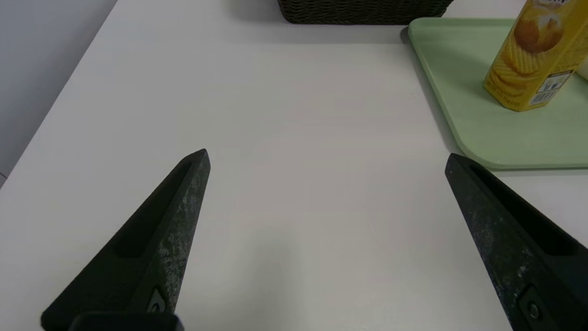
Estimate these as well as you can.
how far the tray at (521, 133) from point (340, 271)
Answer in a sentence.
The distance is about 0.254 metres.
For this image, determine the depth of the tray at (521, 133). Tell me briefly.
Looks like 0.331 metres.
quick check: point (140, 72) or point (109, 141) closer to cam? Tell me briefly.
Point (109, 141), it seems.
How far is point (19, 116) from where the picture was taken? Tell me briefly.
Roughly 0.352 metres.
